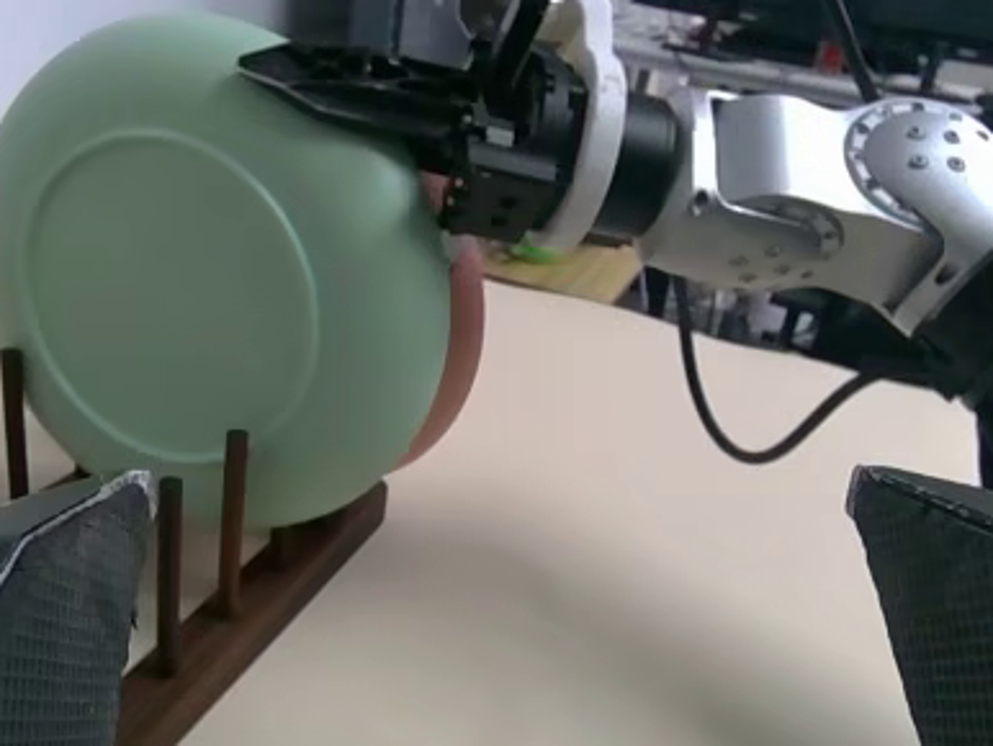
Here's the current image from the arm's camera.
Is the green plate small enough across to fit a 100 mm opening?
No.

If I'm looking through this camera, how far away is the green plate?
339 mm.

